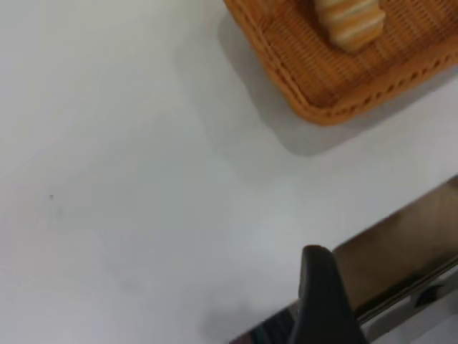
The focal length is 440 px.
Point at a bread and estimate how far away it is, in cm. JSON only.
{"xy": [353, 23], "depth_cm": 46.0}
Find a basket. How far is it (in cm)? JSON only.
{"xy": [330, 85], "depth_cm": 48.6}
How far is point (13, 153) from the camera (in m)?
0.47
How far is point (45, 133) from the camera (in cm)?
47.7
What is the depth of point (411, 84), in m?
0.42
